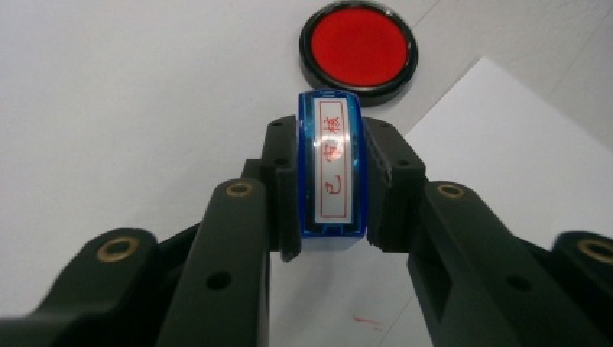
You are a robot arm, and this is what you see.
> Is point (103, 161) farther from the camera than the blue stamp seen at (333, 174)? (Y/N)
Y
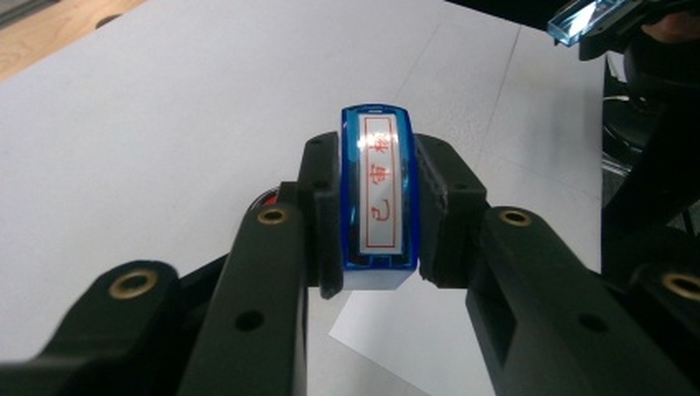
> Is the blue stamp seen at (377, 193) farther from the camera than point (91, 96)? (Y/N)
N
